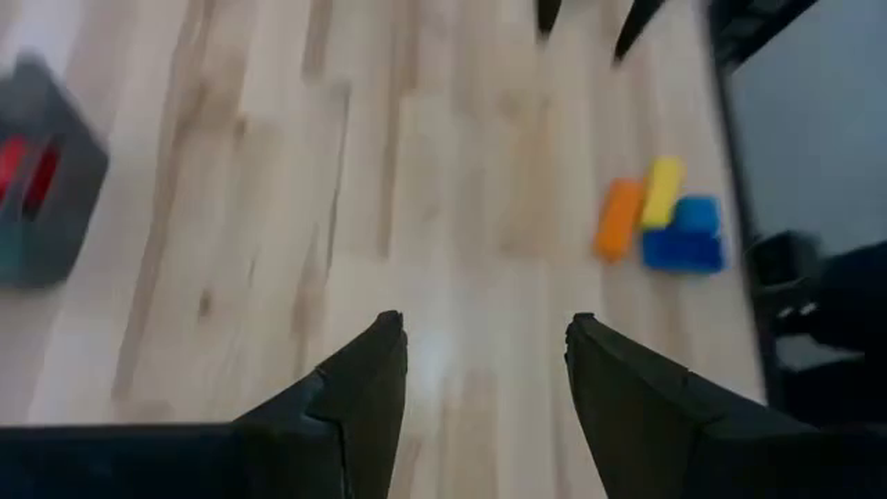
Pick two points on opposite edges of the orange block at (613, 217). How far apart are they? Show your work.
Physical size: about 2.9 cm
Edges: (601, 214), (634, 224)
Size in pixels = sqrt((634 - 601)^2 + (224 - 214)^2) = 34 px
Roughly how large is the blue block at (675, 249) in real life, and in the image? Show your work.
Physical size: about 6.7 cm
Edges: (641, 247), (723, 252)
Size in pixels = sqrt((723 - 641)^2 + (252 - 247)^2) = 82 px
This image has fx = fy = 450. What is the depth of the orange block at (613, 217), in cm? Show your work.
Depth = focal length * physical size / size in pixels = 450 * 2.9 / 34 = 38.4 cm
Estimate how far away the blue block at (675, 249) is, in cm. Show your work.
Depth = focal length * physical size / size in pixels = 450 * 6.7 / 82 = 36.8 cm
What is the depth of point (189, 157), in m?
0.347
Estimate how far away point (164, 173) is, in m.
0.340
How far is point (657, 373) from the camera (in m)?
0.074
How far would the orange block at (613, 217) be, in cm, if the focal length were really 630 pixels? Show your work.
Depth = focal length * physical size / size in pixels = 630 * 2.9 / 34 = 53.7 cm
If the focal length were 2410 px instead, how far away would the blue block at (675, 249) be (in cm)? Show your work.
Depth = focal length * physical size / size in pixels = 2410 * 6.7 / 82 = 196.9 cm
